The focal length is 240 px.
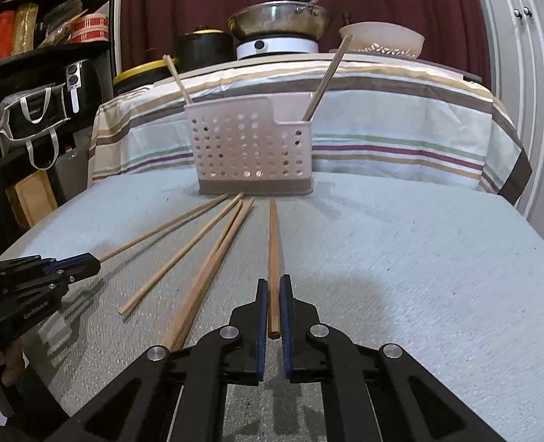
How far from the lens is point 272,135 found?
0.299 meters

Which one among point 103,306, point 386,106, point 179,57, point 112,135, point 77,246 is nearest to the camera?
point 103,306

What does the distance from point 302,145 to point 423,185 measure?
8.99 inches

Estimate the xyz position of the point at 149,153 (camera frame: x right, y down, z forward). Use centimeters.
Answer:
(-36.8, -20.7, 62.1)

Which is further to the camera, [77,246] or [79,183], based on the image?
[79,183]

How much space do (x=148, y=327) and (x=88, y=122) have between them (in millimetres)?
1090

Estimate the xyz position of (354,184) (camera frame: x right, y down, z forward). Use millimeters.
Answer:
(130, -58, 352)

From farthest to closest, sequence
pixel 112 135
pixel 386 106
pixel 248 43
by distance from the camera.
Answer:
pixel 112 135 > pixel 248 43 > pixel 386 106

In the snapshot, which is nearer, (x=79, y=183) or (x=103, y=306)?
(x=103, y=306)

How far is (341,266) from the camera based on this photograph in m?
0.199

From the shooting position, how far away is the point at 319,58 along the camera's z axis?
450mm

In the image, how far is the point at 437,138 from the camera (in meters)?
0.377

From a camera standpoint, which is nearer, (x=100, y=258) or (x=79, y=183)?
(x=100, y=258)

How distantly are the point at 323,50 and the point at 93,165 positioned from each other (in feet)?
3.265

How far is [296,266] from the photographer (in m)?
0.203

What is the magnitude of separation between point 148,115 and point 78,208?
0.332 metres

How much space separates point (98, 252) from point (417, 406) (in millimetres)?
328

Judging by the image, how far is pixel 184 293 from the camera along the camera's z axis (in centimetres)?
18.3

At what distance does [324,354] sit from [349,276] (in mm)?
129

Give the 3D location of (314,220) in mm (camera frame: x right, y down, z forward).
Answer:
(49, -1, 268)

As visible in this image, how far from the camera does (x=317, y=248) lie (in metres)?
0.224

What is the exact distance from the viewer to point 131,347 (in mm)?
134

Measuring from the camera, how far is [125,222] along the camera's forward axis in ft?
0.986
